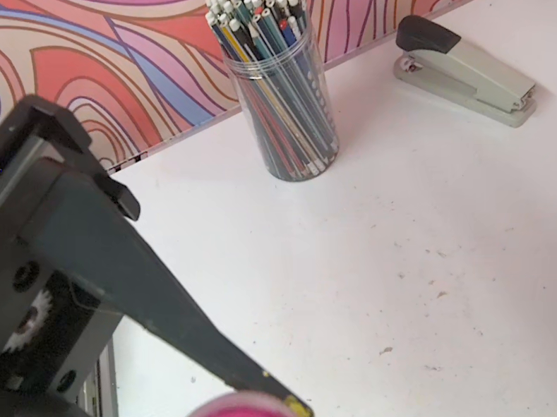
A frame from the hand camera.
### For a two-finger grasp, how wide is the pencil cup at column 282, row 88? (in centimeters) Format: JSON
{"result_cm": 7.8}

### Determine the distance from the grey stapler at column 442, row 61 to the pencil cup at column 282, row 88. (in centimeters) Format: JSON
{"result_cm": 18.1}

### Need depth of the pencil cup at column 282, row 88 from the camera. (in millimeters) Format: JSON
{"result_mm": 419}

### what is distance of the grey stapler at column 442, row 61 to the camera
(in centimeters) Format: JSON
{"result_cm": 47.9}

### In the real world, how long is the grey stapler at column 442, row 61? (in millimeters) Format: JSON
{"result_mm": 144}

